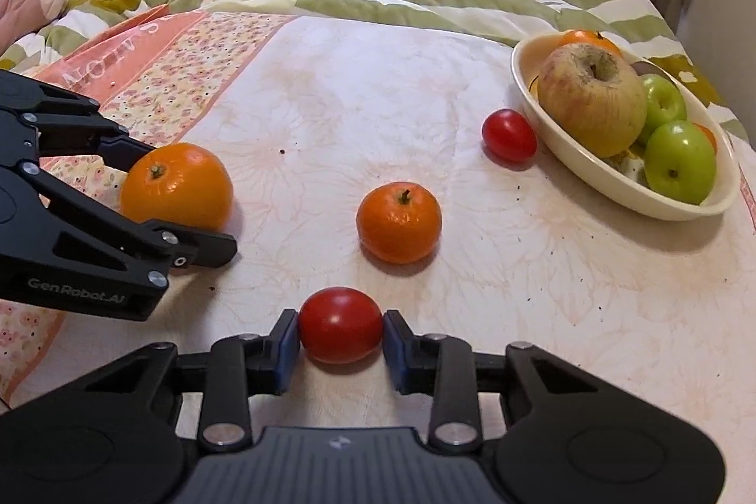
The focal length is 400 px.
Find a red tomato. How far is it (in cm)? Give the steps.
Position in the image: (340, 324)
Edge pixels: (340, 286), (340, 365)
Size in pixels = 365 - 286 = 79 px
Actual size ≈ 2.8 cm
Distance = focal length × actual size / size in pixels = 400 × 2.8 / 79 = 14.2 cm
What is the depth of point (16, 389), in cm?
14.8
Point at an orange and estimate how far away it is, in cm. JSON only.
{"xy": [178, 186], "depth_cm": 16.7}
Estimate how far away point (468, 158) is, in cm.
22.8
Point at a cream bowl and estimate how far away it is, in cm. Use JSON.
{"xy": [597, 175], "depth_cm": 18.3}
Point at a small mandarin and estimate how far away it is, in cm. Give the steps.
Position in the image: (398, 223)
Edge pixels: (357, 230), (442, 216)
Size in pixels = √((442 - 357)² + (230 - 216)²) = 86 px
Actual size ≈ 4.0 cm
Distance = focal length × actual size / size in pixels = 400 × 4.0 / 86 = 18.6 cm
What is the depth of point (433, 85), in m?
0.27
